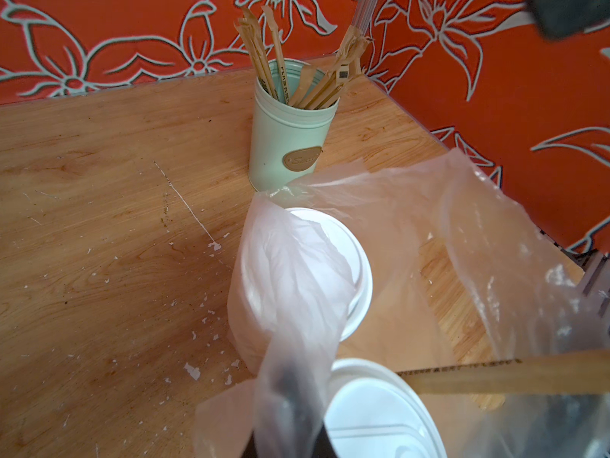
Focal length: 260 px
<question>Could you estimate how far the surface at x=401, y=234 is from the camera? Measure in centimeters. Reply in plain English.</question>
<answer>Roughly 43.2 cm from the viewpoint.</answer>
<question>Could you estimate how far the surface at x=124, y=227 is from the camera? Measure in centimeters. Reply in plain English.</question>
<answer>Roughly 32.2 cm from the viewpoint.</answer>
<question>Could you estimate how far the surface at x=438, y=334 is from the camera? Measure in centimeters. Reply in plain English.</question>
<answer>Roughly 36.4 cm from the viewpoint.</answer>
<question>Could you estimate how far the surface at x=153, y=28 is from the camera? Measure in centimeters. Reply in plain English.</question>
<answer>Roughly 41.9 cm from the viewpoint.</answer>
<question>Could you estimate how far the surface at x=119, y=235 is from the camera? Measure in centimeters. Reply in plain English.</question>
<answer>Roughly 31.5 cm from the viewpoint.</answer>
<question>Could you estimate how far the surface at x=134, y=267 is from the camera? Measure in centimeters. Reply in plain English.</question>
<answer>Roughly 30.2 cm from the viewpoint.</answer>
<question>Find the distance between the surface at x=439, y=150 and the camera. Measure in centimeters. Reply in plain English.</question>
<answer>It's roughly 59.7 cm from the lens.</answer>
